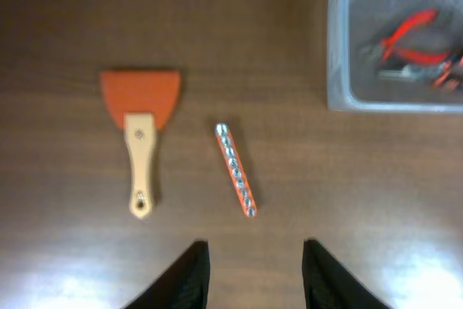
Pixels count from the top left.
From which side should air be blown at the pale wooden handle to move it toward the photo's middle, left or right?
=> Left
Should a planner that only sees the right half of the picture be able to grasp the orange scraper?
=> No
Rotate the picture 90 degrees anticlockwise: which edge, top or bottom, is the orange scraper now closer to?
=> Bottom
